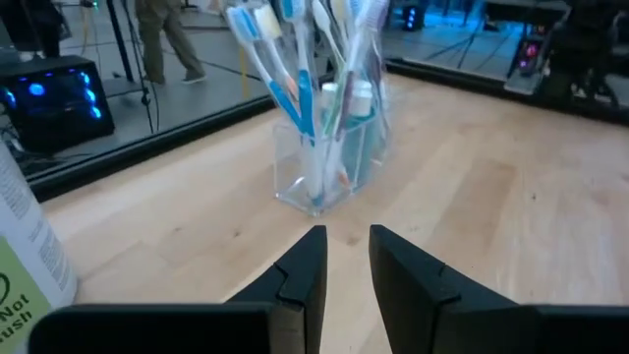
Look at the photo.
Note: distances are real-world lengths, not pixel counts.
The Euclidean distance from pixel column 124, row 118 to pixel column 290, row 46 measures 255cm.
Pixel column 492, row 107 lies at roughly 57cm from the camera.
Comparing how far pixel column 441, row 88 and pixel column 56, row 21 are from the camera, the nearer is pixel column 441, row 88.
As far as I can tell, pixel column 290, row 46 is 25cm from the camera.
The camera's distance to pixel column 77, row 131 comes out to 202cm.
Of pixel column 124, row 118 and pixel column 612, row 252, the more remote from the camera is pixel column 124, row 118.
